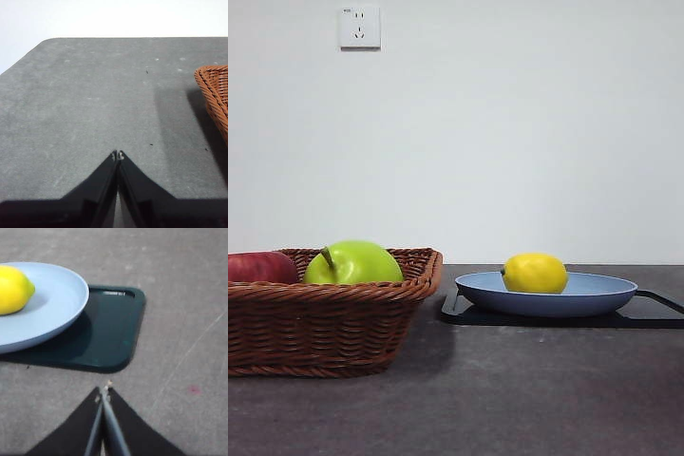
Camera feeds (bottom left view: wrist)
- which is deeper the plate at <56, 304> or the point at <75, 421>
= plate at <56, 304>
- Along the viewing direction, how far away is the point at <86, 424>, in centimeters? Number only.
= 10
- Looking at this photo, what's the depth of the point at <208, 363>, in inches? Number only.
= 12
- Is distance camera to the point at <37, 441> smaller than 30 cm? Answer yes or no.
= Yes.
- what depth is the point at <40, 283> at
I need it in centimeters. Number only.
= 42
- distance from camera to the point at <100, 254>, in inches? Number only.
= 21
